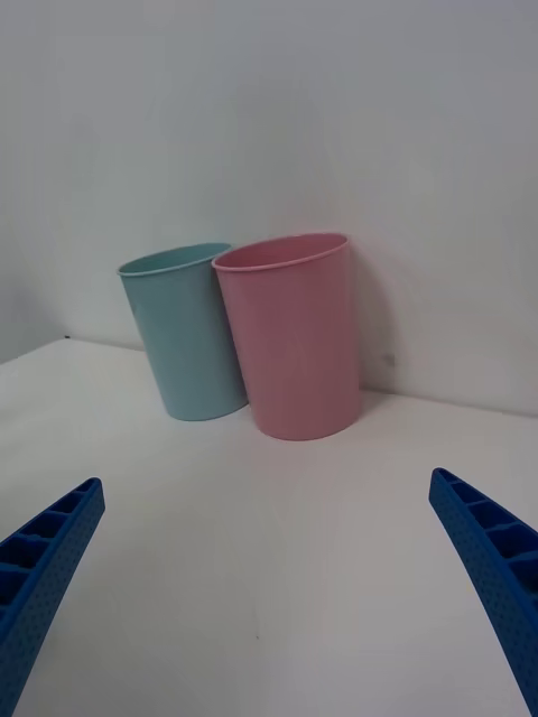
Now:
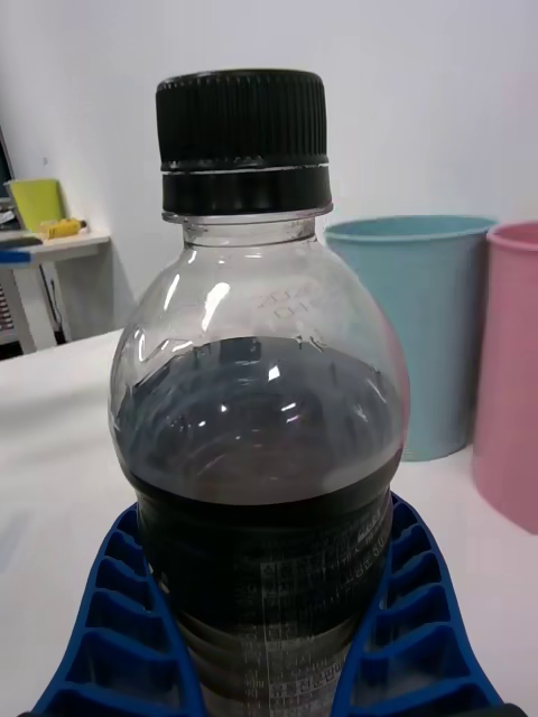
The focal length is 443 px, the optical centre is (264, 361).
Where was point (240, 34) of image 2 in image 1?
[33, 114]
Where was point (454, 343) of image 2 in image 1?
[216, 335]
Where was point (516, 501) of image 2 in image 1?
[267, 426]
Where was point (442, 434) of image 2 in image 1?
[228, 397]
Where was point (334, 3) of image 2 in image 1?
[100, 100]
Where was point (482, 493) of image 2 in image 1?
[254, 428]
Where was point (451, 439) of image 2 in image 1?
[236, 400]
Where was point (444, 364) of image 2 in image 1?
[214, 350]
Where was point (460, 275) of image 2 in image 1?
[205, 291]
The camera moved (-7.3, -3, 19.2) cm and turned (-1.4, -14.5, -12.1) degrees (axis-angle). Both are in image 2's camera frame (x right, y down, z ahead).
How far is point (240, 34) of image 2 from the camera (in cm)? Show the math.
Match in image 1: (33, 114)
Lens distortion: too large to triangulate
Depth ≈ 68.4 cm
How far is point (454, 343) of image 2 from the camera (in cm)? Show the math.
Match in image 1: (216, 335)
Lens distortion: small
With the camera's turn undone = (216, 335) rotated by (1.4, 14.5, 12.1) degrees = (336, 326)
Disparity in x = 336 - 454 = -118 px
Pixels from centre = 336 - 264 = 72 px
Depth = (focal length * move right - pixels from centre * move ahead) / disparity = (443 * (-7.3) - 72 * 19.2) / (-118) = (-3233.9 - 1382.4) / (-118) = -4616.3 / (-118) = 39.1 cm
